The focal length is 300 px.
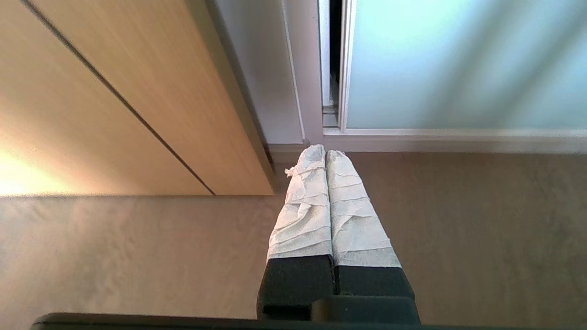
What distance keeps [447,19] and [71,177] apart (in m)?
0.82

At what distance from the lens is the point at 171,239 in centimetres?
74.6

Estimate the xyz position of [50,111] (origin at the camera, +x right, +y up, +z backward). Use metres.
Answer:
(-0.370, 0.088, -0.445)

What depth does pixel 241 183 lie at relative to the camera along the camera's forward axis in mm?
675

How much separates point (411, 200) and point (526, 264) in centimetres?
26.8

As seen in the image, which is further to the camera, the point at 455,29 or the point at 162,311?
the point at 162,311

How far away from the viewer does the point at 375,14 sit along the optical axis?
449 mm

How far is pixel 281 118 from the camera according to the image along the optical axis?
25.64 inches

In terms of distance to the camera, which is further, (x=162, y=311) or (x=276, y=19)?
(x=162, y=311)

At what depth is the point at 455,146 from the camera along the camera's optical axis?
749 millimetres

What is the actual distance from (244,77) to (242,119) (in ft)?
0.39

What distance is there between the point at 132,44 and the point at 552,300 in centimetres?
86.6

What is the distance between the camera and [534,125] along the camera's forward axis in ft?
2.22

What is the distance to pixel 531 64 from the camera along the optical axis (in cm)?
51.8

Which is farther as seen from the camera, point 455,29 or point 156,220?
point 156,220

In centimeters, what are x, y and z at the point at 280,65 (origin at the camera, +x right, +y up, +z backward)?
(-2.5, 17.9, -51.1)

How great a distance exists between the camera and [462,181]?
73.4cm

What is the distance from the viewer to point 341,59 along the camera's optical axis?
0.53 m

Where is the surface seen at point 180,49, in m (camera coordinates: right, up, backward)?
(-0.128, 0.134, -0.331)

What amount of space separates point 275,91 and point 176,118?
20.0cm

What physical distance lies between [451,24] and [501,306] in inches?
22.17
